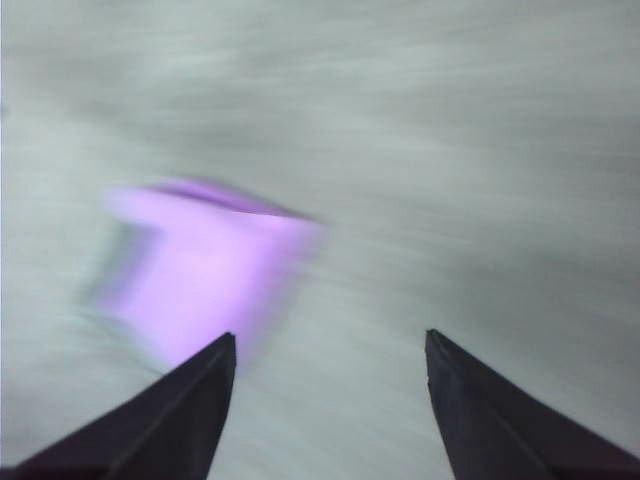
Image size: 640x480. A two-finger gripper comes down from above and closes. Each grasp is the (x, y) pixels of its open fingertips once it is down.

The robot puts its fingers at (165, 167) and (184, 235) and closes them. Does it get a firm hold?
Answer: Yes

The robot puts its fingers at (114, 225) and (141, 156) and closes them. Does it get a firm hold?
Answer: No

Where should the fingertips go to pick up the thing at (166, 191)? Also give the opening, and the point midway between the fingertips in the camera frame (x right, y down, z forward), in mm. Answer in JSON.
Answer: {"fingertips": [[164, 233], [186, 160]], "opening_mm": 55, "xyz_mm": [-108, -30, 321]}

